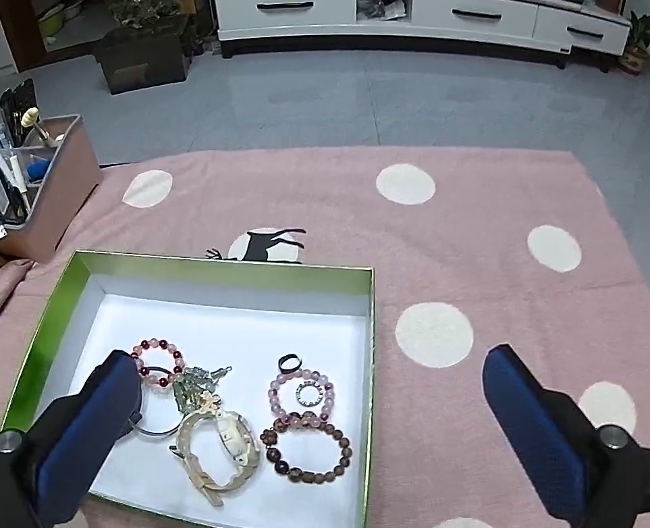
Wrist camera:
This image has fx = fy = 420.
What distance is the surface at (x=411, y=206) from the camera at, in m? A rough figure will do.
Approximately 0.48 m.
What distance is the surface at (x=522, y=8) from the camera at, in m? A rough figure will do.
Approximately 1.45 m.
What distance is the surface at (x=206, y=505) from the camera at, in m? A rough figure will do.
Approximately 0.28 m.
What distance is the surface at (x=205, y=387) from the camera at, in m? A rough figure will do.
Approximately 0.34 m.
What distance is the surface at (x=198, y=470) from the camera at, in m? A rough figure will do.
Approximately 0.29 m.
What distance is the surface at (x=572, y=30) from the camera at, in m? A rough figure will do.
Approximately 1.51 m.
